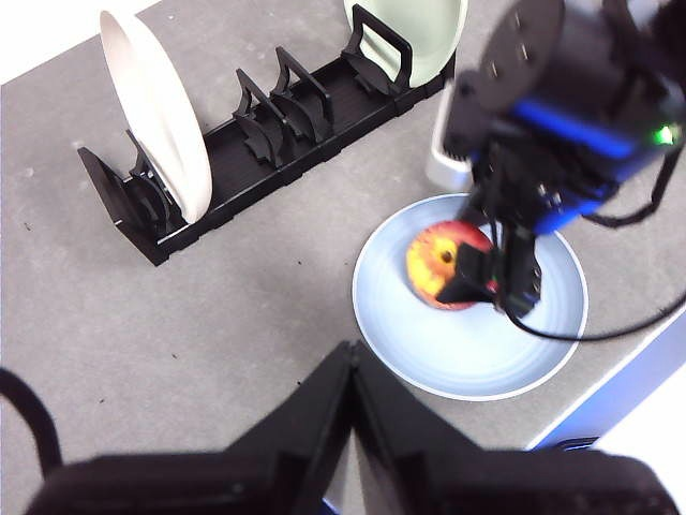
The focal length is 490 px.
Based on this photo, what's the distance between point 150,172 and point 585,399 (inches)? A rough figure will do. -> 19in
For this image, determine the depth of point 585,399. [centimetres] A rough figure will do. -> 39cm
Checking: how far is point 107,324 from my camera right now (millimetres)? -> 484mm
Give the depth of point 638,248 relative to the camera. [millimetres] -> 447mm
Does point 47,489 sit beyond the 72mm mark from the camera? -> Nope
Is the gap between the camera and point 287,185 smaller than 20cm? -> Nope
